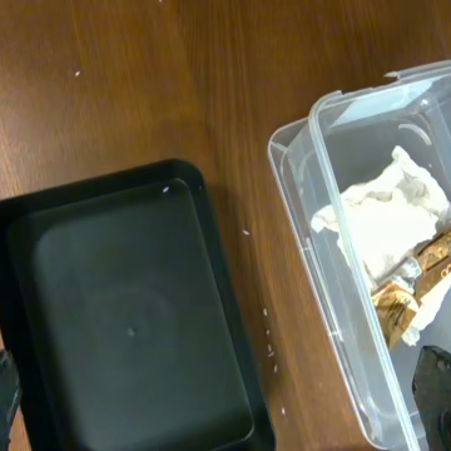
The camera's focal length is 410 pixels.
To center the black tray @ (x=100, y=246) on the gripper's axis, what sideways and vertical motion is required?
10.8 cm to the left, then 10.5 cm down
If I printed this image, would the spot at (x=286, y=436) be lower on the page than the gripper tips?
yes
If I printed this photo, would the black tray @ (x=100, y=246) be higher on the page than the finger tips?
yes
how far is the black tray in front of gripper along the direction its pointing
25.1 cm
